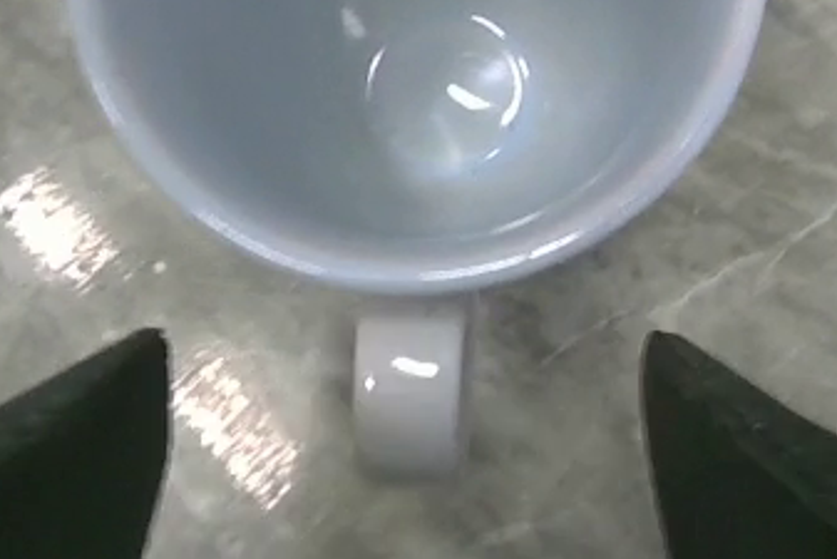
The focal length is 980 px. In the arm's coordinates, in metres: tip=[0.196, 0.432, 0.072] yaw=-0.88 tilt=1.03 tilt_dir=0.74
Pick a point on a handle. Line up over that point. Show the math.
Handle: pixel (411, 351)
Spot straight below the gripper: (403, 356)
Gap right in the image ≈ 0.004 m
Gap up in the image ≈ 0.000 m
Image right, in the arm's axes = (cos(yaw), sin(yaw)) = (cos(-0.88), sin(-0.88)) = (0.637, -0.771)
Image up, in the arm's axes = (-sin(yaw), cos(yaw)) = (0.771, 0.637)
Move = gap right × image right + gap up × image up = 0.004 × (0.637, -0.771) + 0.000 × (0.771, 0.637) = (0.003, -0.003) m
New position = tip + move = (0.196, 0.432) + (0.003, -0.003) = (0.199, 0.429) m
Distance to move = √(0.003² + (-0.003)²) = 0.004 m
Lined up to begin with (within 0.02 m)? 0.004 < 0.02, so yes
